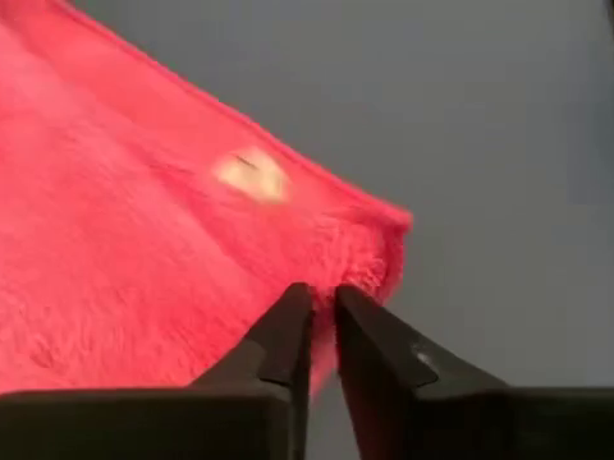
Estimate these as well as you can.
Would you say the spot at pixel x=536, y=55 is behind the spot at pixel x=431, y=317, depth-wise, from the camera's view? yes
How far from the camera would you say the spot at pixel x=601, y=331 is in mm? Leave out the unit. 203
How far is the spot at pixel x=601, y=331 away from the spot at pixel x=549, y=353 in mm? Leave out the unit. 32
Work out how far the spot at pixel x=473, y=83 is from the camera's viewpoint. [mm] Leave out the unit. 217
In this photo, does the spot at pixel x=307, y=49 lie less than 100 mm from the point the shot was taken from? no
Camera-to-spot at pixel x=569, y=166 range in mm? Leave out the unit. 220
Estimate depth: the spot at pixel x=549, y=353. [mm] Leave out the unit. 194
